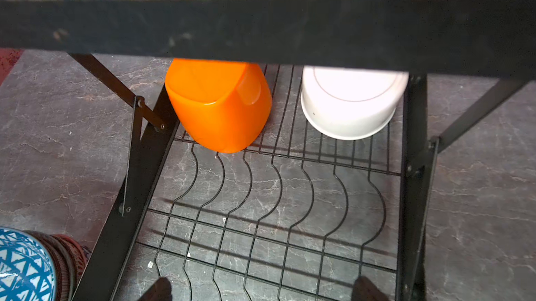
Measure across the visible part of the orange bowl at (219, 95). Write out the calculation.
True size ≈ 11.2 cm
Opposite edges: (172, 103), (270, 110)
Size in the image = √((270 - 172)² + (110 - 103)²) = 98 px
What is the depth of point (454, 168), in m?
0.256
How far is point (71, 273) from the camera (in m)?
0.220
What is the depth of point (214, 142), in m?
0.270
